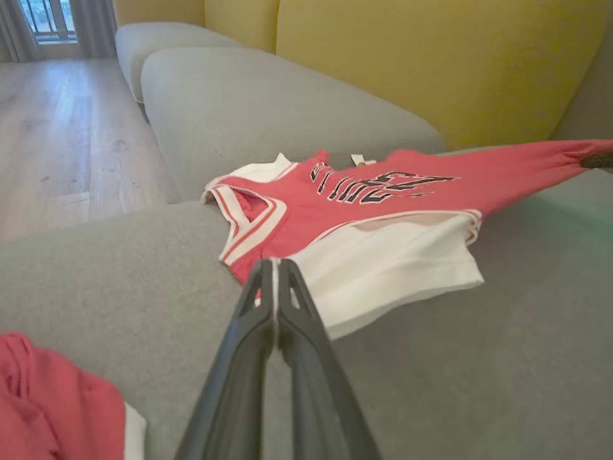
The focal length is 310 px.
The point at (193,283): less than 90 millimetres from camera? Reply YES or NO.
NO
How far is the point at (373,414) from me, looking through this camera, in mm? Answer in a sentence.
The camera is separated from the point at (373,414) by 172 millimetres.
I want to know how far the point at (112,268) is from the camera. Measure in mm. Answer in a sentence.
The distance between the lens and the point at (112,268) is 238 millimetres.
